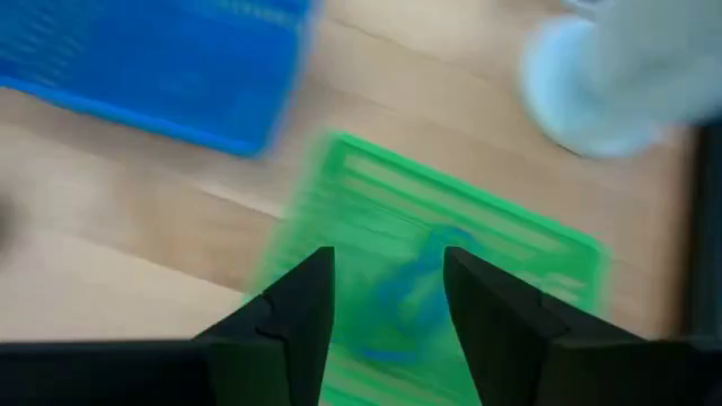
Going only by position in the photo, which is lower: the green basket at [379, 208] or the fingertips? The fingertips are lower in the photo.
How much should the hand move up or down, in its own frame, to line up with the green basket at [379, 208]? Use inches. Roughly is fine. You'd move 1 inch down.
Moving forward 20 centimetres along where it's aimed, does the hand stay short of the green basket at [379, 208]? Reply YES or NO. NO
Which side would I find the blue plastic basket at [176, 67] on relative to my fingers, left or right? Confirmed: left.
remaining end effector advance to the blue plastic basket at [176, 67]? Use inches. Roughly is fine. 6 inches ahead.
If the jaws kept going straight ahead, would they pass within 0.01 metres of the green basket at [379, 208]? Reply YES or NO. NO
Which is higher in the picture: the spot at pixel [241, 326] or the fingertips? In the picture, the fingertips appear higher than the spot at pixel [241, 326].
